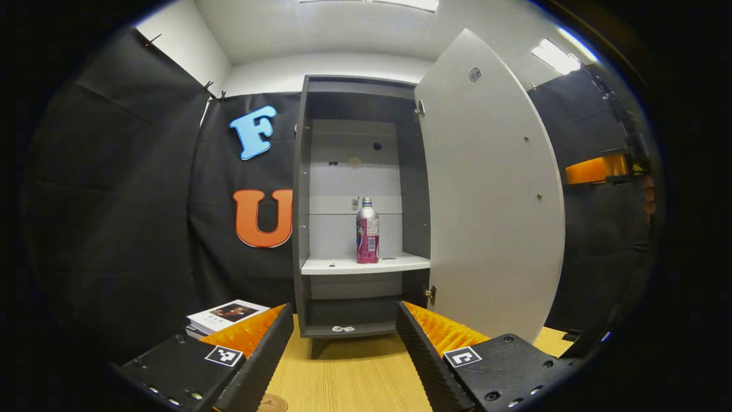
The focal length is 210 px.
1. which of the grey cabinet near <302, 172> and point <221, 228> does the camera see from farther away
Probably point <221, 228>.
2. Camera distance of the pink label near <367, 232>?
52.7 centimetres from the camera.
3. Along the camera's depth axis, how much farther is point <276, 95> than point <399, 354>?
54.3 centimetres, approximately.
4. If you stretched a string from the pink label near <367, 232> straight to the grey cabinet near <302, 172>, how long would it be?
The distance is about 23.8 centimetres.
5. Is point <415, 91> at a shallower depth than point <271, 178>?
Yes
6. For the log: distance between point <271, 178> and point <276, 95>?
I'd say 62.0 centimetres.
